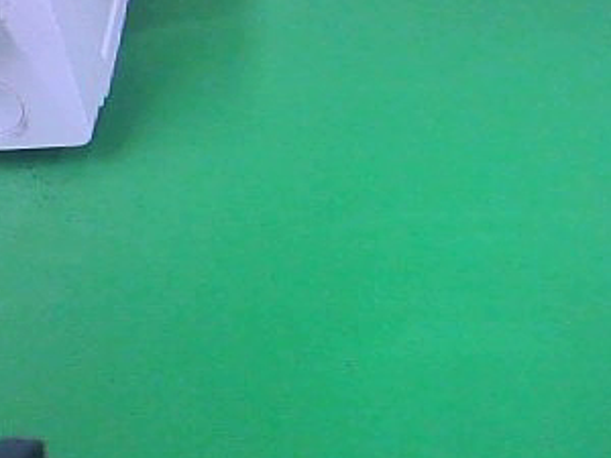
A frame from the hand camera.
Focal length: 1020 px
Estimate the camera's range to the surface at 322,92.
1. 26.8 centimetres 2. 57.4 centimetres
2
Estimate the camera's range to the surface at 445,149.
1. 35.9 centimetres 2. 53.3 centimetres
2
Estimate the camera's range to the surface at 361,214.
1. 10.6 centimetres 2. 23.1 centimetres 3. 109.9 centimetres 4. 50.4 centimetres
4
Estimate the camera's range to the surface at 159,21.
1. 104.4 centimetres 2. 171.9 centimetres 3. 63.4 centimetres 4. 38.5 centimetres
3
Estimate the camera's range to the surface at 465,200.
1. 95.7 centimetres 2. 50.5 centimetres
2
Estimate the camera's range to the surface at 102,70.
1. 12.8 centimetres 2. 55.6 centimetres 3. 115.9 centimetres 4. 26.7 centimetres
2
